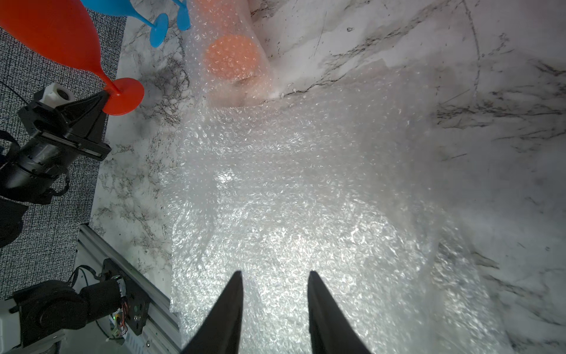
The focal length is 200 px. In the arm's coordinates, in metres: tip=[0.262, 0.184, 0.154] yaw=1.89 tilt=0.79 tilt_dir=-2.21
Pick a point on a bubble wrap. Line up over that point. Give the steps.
Bubble wrap: at (295, 189)
Where the gripper would land: (341, 240)
Error right in the picture ~ -0.049 m
Error up in the picture ~ 0.053 m
Picture right, in the arm's axes = (cos(yaw), sin(yaw)) = (cos(1.89), sin(1.89)) = (-0.314, 0.949)
Picture up, in the arm's axes = (-sin(yaw), cos(yaw)) = (-0.949, -0.314)
Move = error right * picture right + error up * picture up = -0.049 * (-0.314, 0.949) + 0.053 * (-0.949, -0.314) = (-0.035, -0.063) m
Target = tip + move = (0.262, 0.184) + (-0.035, -0.063) = (0.227, 0.121) m
Length of the move = sqrt((-0.035)**2 + (-0.063)**2) = 0.072 m
Lined up before moving (within 0.02 m)? 0.072 >= 0.02, so no
